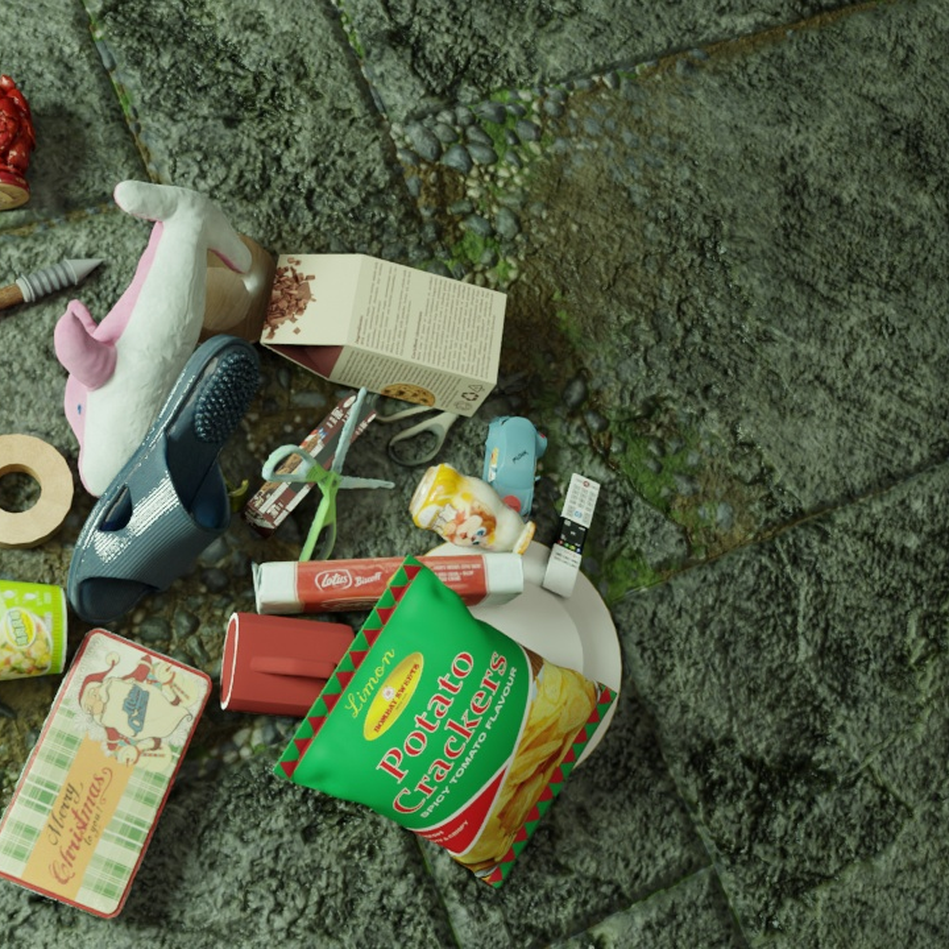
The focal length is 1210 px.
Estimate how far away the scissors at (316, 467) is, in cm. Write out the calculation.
Edges: (262, 475), (372, 396)
True size across the view ≈ 11.6 cm
Size in the image = sqrt((372 - 262)^2 + (475 - 396)^2) = 135 px
Depth = focal length * true size / size in the image = 1210 * 11.6 / 135 = 104.0 cm
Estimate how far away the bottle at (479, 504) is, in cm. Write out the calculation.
Edges: (417, 487), (529, 543)
True size across the view ≈ 11.2 cm
Size in the image = sqrt((529 - 417)^2 + (543 - 487)^2) = 125 px
Depth = focal length * true size / size in the image = 1210 * 11.2 / 125 = 108.4 cm
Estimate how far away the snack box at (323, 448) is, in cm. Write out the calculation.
Edges: (371, 394), (251, 528)
True size across the view ≈ 15.8 cm
Size in the image = sqrt((371 - 251)^2 + (528 - 394)^2) = 180 px
Depth = focal length * true size / size in the image = 1210 * 15.8 / 180 = 106.2 cm
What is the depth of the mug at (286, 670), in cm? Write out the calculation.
Edges: (225, 638), (353, 638)
True size across the view ≈ 10.4 cm
Size in the image = 353 - 225 = 128 px
Depth = focal length * true size / size in the image = 1210 * 10.4 / 128 = 98.3 cm
